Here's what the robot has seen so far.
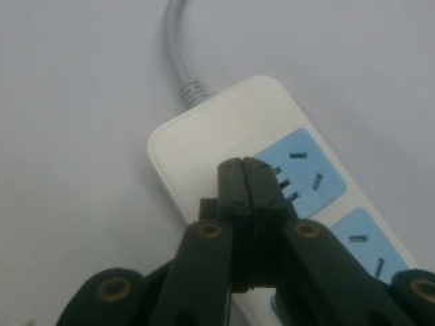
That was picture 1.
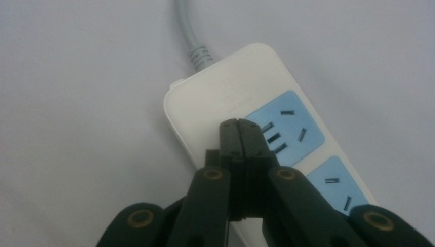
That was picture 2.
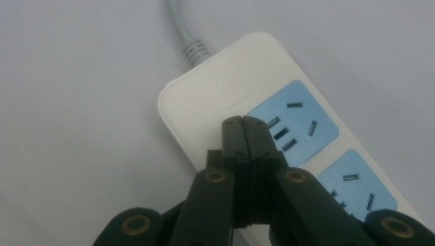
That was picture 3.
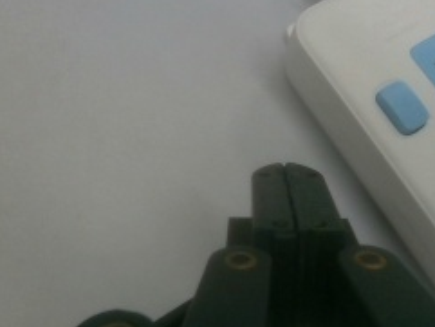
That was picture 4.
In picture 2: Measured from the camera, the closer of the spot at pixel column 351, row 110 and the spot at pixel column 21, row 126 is the spot at pixel column 21, row 126.
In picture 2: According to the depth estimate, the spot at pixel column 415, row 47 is 17.7 cm from the camera.
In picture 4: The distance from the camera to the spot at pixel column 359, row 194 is 15.1 cm.
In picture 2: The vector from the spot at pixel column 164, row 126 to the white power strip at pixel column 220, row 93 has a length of 4.5 cm.
